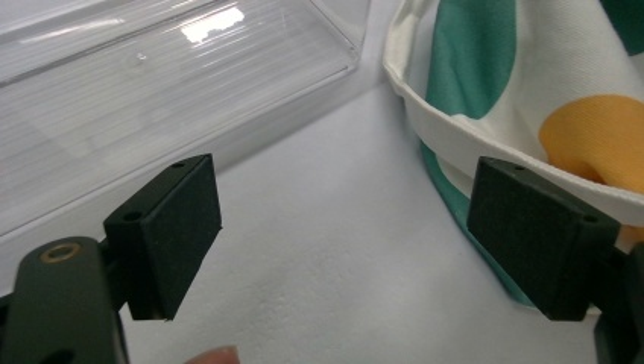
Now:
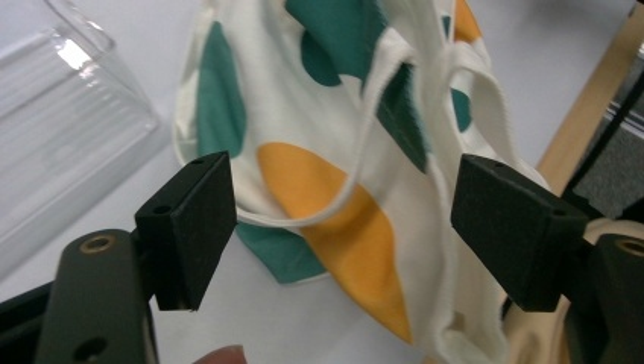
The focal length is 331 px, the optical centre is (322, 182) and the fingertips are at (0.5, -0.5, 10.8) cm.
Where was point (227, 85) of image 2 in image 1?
[489, 24]
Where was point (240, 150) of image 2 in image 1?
[487, 111]
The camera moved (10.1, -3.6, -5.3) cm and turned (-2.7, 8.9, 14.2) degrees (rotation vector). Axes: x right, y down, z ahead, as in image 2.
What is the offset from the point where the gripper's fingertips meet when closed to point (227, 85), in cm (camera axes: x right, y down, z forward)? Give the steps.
Match in image 1: (489, 24)
Lens distortion: small
Without the rotation = (489, 24) rotated by (2.7, -8.9, -14.2) degrees = (389, -16)
Disparity in x = 389 − 227 = 162 px
Pixels from centre = 389 − 322 = 67 px
Depth = (focal length × move right − pixels from centre × move ahead) / disparity = (331 × 10.1 − 67 × (-5.3)) / 162 = (3343.1 − (-355.1)) / 162 = 3698.2 / 162 = 22.8 cm
Right of the camera = (x − centre x) × depth / focal length = (227 − 322) × 22.8 / 331 = -6.5 cm
Down from the camera = (y − centre y) × depth / focal length = (85 − 182) × 22.8 / 331 = -6.7 cm
Offset = (right, down, depth) − fingertips = (-6.5, -6.7, 22.8) − (0.5, -0.5, 10.8) = (-7.0, -6.2, 12.0) cm
Between the fingers? no
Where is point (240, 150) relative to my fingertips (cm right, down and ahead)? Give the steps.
Match in image 1: (487, 111)
Lens distortion: small
Without the rotation = (487, 111) rotated by (2.7, -8.9, -14.2) degrees = (406, 69)
Disparity in x = 406 − 240 = 166 px
Pixels from centre = 406 − 322 = 84 px
Depth = (focal length × move right − pixels from centre × move ahead) / disparity = (331 × 10.1 − 84 × (-5.3)) / 166 = (3343.1 − (-445.2)) / 166 = 3788.3 / 166 = 22.8 cm
Right of the camera = (x − centre x) × depth / focal length = (240 − 322) × 22.8 / 331 = -5.6 cm
Down from the camera = (y − centre y) × depth / focal length = (150 − 182) × 22.8 / 331 = -2.2 cm
Offset = (right, down, depth) − fingertips = (-5.6, -2.2, 22.8) − (0.5, -0.5, 10.8) = (-6.1, -1.7, 12.0) cm
Between the fingers? no
